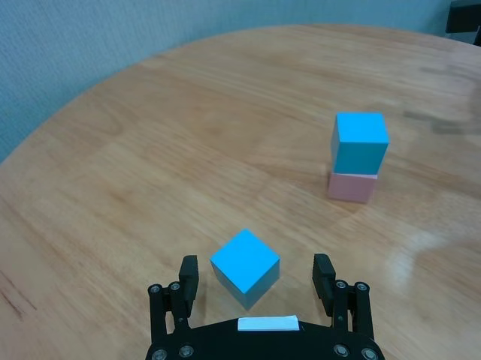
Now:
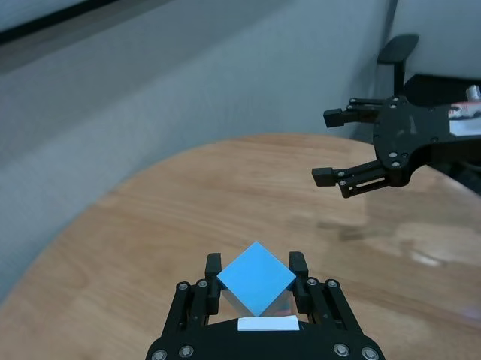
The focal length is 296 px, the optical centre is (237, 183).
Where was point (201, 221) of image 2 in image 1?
[259, 93]
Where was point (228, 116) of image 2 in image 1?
[296, 11]
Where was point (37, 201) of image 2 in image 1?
[77, 37]
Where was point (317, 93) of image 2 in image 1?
[392, 21]
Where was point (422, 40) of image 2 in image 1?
out of view
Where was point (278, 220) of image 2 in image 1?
[354, 103]
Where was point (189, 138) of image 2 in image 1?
[249, 22]
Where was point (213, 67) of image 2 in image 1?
out of view
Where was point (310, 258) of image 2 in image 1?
[393, 143]
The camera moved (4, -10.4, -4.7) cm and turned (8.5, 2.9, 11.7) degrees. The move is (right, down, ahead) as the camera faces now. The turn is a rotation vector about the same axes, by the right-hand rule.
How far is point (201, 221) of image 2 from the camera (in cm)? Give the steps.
Match in image 1: (259, 93)
Lens distortion: small
With the camera's turn undone = (259, 93) rotated by (-8.5, -2.9, -11.7) degrees = (230, 138)
Shift in y = 138 - 221 = -83 px
Pixels from centre = 138 - 183 = -45 px
Depth = (focal length · move down - pixels from centre · move ahead) / shift = (296 · (-10.4) - (-45) · (-4.7)) / (-83) = (-3078.4 - 211.5) / (-83) = -3289.9 / (-83) = 39.6 cm
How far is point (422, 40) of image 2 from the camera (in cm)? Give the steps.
Match in image 1: out of view, so can't triangulate
Depth by eye ≈ 106.6 cm
